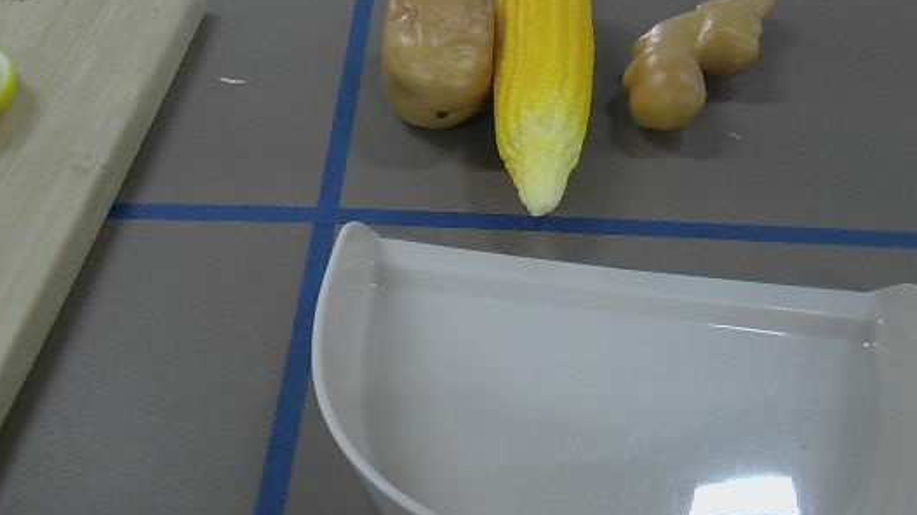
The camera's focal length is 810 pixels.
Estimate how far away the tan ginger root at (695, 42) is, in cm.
40.5
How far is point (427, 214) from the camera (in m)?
0.350
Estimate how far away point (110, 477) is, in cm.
26.7
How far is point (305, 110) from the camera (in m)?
0.386
